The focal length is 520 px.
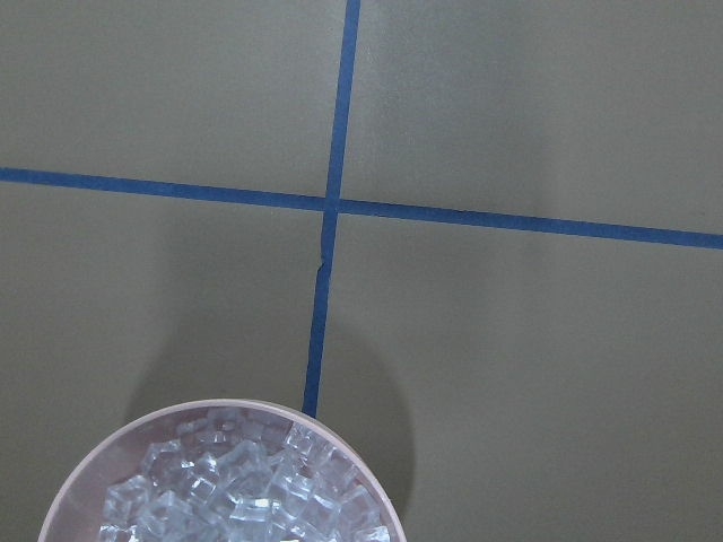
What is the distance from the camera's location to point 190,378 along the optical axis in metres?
0.372

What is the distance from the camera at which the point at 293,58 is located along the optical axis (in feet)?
1.248

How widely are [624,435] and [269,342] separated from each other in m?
0.256

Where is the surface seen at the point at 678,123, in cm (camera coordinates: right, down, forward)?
(22.4, -10.4, 37.0)

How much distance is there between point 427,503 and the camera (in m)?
0.363

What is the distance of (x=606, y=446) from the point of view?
14.25 inches

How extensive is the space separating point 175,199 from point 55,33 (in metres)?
0.156

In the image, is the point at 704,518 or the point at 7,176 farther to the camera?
the point at 7,176

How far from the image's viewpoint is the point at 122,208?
1.243 feet

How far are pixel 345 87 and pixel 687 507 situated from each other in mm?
380

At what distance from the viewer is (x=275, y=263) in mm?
374

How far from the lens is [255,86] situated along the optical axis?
0.380 meters

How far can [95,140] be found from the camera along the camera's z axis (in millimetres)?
382

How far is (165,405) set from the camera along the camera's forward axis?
37.1 cm

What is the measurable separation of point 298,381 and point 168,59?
253 mm

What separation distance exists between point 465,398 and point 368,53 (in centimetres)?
25.6

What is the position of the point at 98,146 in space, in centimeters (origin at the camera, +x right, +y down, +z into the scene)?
(-19.3, -9.0, 38.1)

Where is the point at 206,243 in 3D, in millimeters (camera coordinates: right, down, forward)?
(-113, -19, 376)

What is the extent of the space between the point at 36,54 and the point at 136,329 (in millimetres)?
218
